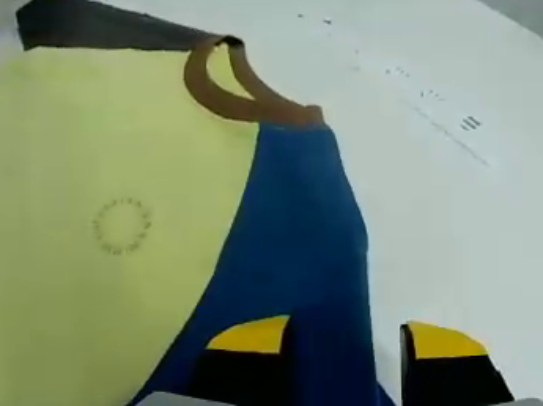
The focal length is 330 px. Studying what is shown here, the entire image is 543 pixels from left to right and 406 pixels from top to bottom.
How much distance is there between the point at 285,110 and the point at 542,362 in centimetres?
22.4

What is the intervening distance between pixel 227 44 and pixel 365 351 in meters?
0.26

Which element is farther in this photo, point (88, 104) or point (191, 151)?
point (88, 104)

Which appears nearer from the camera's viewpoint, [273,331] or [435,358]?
[435,358]

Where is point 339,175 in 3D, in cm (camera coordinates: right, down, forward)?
(3.9, -1.6, 18.8)

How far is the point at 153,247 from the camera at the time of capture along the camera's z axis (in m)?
0.15

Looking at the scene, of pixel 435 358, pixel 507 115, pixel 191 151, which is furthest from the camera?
pixel 507 115

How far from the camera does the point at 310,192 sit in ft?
0.58

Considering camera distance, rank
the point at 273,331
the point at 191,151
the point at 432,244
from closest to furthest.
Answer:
the point at 273,331
the point at 432,244
the point at 191,151

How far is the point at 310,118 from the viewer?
215 millimetres

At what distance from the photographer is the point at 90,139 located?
7.88 inches

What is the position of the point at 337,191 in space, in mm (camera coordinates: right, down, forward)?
(36, -6, 180)

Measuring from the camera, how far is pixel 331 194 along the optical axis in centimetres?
17.8

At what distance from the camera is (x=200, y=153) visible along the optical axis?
19.4cm

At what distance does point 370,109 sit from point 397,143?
0.04 m

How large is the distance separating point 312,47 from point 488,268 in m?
0.25

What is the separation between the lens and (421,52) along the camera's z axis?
32.3 centimetres

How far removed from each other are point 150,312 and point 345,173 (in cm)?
13.4

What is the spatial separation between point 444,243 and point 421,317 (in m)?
0.05

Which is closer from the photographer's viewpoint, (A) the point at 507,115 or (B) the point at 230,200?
(B) the point at 230,200

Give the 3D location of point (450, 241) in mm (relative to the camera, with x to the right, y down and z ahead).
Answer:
(102, 24, 171)

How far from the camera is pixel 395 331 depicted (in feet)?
0.46

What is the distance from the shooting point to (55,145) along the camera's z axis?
19.7cm
